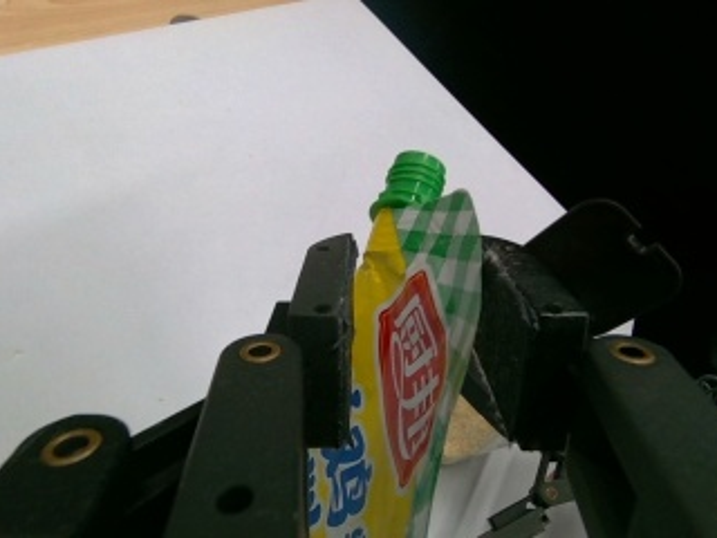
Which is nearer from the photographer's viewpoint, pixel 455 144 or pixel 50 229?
pixel 50 229

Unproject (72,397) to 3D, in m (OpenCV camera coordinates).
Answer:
(-0.133, 0.060, 0.227)

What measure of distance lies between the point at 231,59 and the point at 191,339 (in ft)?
0.829

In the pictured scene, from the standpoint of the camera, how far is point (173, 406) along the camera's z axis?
24.8 cm

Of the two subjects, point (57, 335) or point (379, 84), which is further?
point (379, 84)

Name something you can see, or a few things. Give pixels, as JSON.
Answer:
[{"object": "green cap", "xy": [411, 178]}]

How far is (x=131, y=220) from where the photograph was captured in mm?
286

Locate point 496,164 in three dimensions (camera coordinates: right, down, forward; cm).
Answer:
(15.6, -11.8, 54.8)

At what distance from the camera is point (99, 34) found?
36.8cm

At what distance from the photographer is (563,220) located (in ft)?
0.911

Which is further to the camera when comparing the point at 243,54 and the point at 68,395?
the point at 243,54

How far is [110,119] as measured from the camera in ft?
1.028

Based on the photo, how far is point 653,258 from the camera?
26.3cm

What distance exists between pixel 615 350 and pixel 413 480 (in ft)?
0.150

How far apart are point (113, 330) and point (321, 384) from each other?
0.209 meters

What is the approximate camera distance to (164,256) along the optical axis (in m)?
0.286

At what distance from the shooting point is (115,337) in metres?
0.249

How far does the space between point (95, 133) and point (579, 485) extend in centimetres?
32.4
